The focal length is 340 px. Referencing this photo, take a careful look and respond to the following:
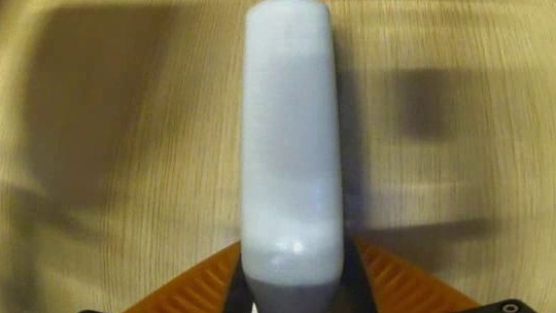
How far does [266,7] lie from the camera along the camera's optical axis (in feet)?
0.386

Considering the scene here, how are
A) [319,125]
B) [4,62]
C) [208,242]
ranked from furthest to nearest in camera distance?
1. [4,62]
2. [208,242]
3. [319,125]

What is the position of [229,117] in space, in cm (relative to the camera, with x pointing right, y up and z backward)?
(-2.3, 2.1, -16.2)

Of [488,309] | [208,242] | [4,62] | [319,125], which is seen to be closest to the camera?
[488,309]

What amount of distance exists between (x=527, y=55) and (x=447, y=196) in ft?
0.324

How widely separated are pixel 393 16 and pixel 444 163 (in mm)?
88

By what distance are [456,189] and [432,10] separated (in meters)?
0.105

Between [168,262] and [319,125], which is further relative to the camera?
[168,262]

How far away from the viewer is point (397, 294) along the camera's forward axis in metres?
0.095

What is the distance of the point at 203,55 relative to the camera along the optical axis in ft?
0.555

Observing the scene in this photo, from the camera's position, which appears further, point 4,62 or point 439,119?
point 4,62

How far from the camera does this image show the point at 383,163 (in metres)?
0.145

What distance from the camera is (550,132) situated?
0.130 metres

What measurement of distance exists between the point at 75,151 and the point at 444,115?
0.200 metres

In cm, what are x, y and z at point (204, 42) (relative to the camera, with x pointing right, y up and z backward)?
(-4.0, 6.9, -17.1)

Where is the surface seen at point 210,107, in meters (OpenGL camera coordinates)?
(-0.033, 0.027, -0.164)

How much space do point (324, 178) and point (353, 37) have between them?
0.091m

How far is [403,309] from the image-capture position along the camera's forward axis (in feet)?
0.284

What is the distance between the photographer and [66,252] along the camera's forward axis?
16.6cm

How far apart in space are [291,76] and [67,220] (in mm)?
159

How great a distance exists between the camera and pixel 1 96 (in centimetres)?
20.1

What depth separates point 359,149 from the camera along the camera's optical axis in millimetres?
148

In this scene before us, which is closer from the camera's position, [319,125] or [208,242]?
[319,125]
